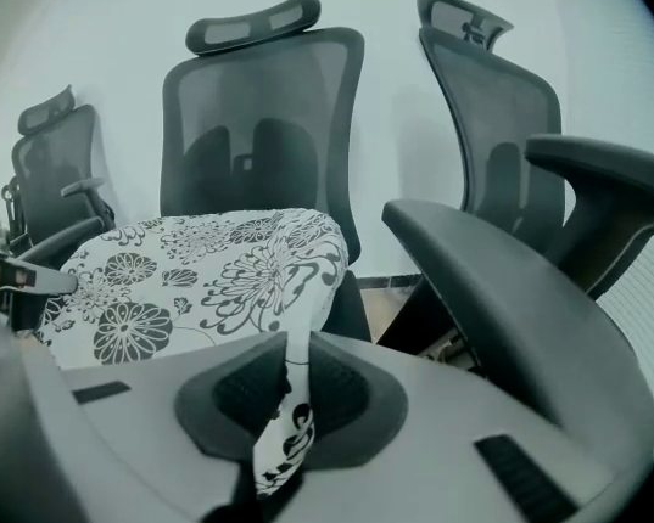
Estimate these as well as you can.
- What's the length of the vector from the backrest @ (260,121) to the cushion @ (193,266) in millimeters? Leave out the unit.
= 274
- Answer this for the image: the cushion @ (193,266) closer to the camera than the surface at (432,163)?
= yep
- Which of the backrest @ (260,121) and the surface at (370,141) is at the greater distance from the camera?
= surface at (370,141)
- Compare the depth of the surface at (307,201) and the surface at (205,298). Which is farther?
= surface at (307,201)
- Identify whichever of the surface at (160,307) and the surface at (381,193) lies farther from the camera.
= surface at (381,193)
